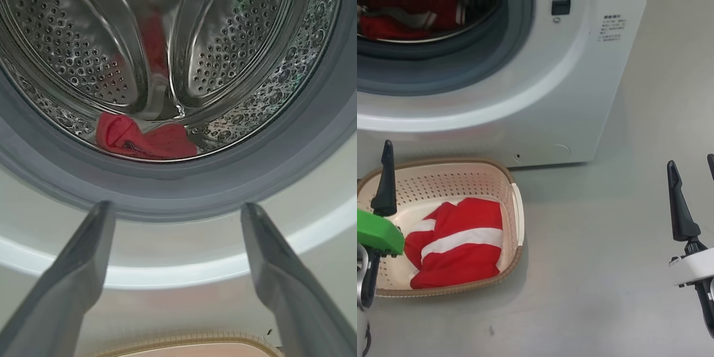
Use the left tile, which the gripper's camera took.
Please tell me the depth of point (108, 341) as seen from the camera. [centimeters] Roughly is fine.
36 centimeters.

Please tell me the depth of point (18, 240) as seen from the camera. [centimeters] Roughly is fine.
28 centimeters.

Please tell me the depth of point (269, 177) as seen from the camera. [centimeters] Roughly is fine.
26 centimeters.

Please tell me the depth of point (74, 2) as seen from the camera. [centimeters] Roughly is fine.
46 centimeters.

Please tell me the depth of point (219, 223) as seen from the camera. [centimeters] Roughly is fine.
29 centimeters.

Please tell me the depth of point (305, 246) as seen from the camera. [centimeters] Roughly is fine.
31 centimeters.

